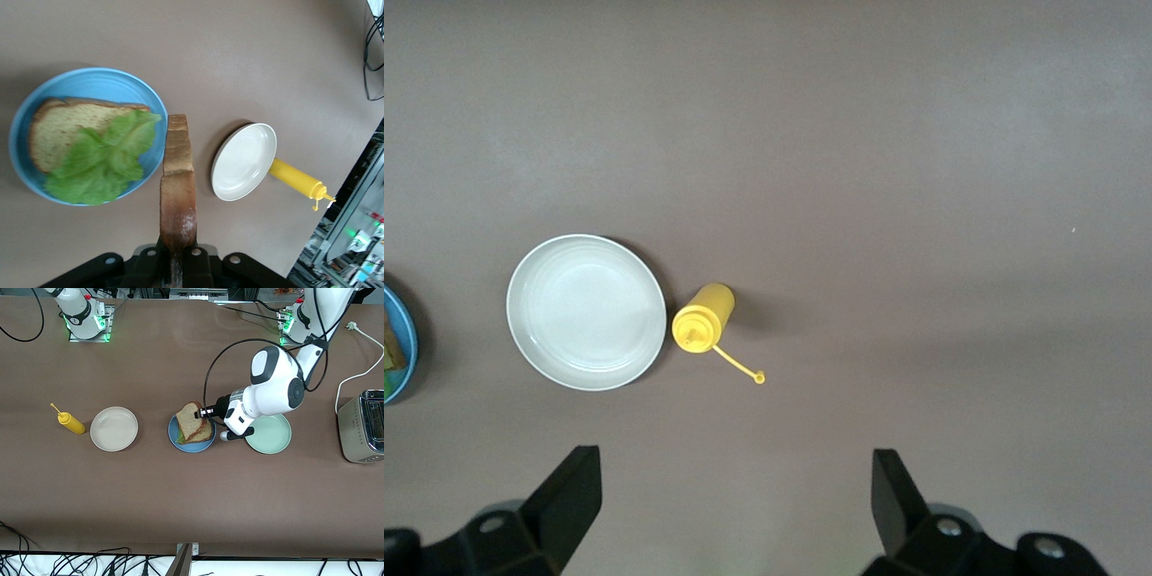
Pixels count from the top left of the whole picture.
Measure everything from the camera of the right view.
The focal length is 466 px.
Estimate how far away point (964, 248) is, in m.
0.562
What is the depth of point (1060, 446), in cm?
60.9
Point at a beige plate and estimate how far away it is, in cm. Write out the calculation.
Position in the image: (584, 312)
Edges: (506, 312), (666, 312)
Size in the image = 666 - 506 = 160 px
Physical size ≈ 19.8 cm
Depth = focal length × physical size / size in the image = 466 × 19.8 / 160 = 57.7 cm
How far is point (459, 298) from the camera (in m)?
0.594
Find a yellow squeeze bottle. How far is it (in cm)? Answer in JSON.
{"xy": [704, 319], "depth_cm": 43.0}
